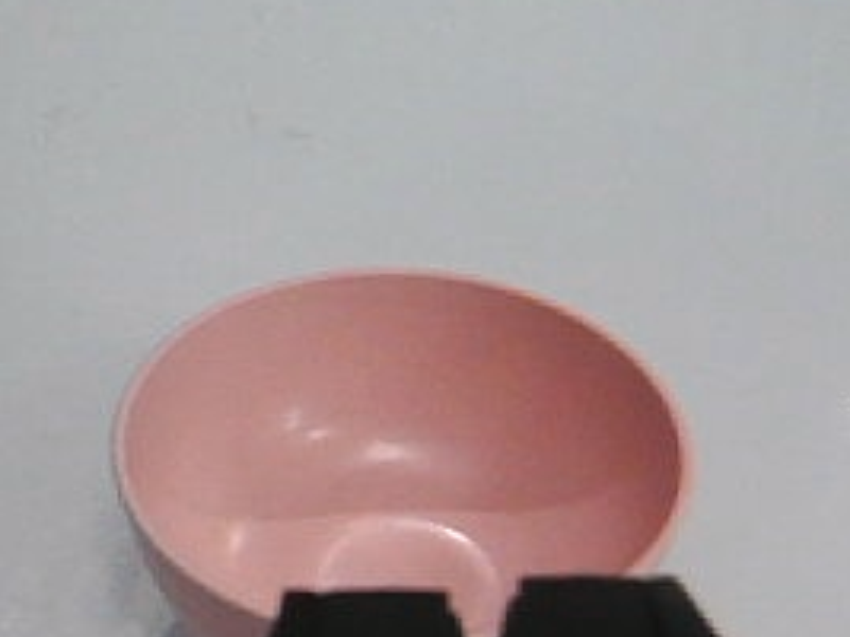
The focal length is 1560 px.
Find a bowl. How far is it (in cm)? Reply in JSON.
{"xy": [361, 425], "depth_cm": 41.7}
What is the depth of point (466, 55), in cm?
66.2
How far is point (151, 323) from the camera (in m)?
0.49
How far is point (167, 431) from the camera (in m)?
0.38
